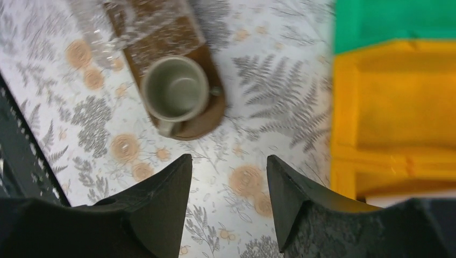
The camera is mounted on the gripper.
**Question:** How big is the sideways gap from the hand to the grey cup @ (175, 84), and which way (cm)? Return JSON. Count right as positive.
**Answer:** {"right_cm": -6.4}

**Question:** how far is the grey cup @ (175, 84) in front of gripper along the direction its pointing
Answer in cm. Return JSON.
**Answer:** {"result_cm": 13.6}

